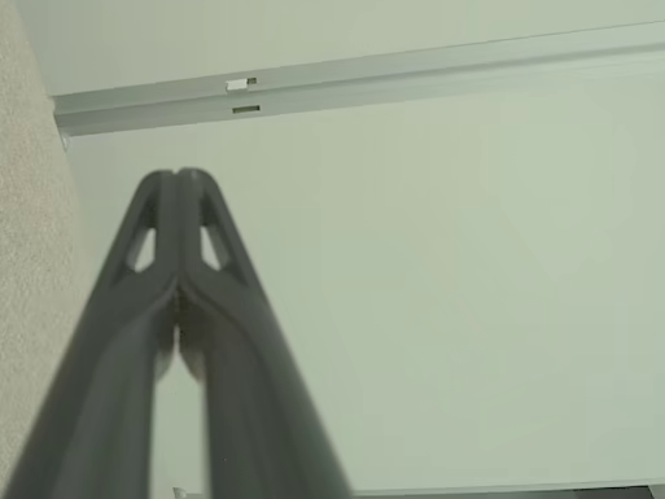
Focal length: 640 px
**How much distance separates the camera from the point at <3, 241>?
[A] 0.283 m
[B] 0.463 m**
[A] 0.283 m

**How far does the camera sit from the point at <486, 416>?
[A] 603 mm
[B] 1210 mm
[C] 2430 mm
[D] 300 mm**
[B] 1210 mm

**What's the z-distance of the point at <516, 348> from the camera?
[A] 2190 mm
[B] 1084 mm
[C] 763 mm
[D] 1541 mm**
[B] 1084 mm

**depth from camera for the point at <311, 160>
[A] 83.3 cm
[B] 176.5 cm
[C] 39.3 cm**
[A] 83.3 cm

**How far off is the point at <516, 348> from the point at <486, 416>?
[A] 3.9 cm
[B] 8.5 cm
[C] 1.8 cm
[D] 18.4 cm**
[D] 18.4 cm

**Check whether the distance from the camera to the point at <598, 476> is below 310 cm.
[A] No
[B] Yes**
[B] Yes

